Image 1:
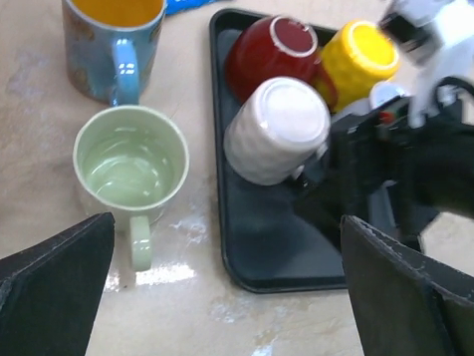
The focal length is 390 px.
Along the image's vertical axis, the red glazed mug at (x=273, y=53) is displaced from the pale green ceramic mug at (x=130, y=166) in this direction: up.
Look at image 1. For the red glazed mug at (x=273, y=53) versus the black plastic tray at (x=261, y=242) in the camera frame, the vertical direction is up.
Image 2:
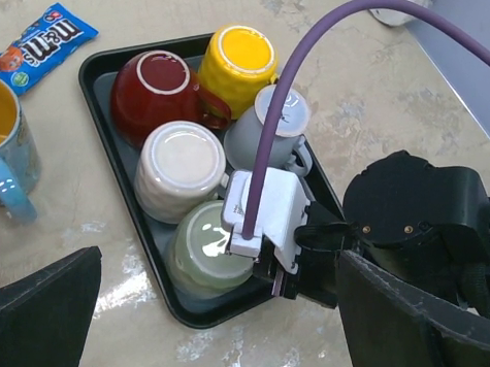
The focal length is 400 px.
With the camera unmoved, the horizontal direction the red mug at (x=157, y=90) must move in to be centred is right.
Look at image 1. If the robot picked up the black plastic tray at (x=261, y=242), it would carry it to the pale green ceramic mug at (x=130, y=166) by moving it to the left in the frame.
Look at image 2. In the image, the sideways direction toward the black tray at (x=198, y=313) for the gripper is left.
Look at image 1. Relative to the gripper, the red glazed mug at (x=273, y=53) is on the right.
